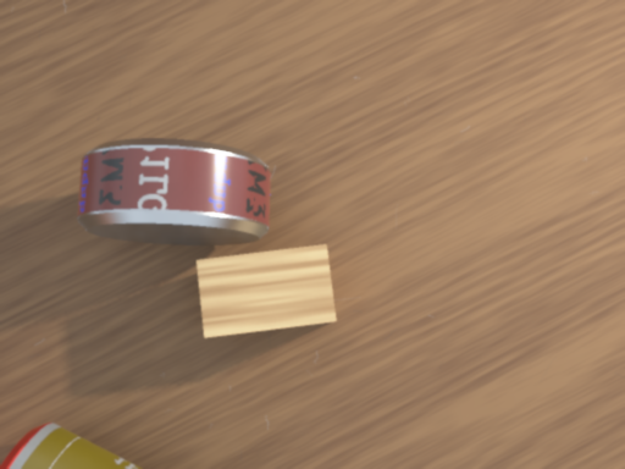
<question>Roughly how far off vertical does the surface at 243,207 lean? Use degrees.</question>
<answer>38</answer>
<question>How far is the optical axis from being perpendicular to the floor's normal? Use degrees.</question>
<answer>83</answer>
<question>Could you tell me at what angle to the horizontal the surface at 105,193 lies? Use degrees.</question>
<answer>32</answer>
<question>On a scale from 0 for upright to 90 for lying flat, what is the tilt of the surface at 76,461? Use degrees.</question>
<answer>34</answer>
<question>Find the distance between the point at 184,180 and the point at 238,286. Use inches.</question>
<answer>2</answer>
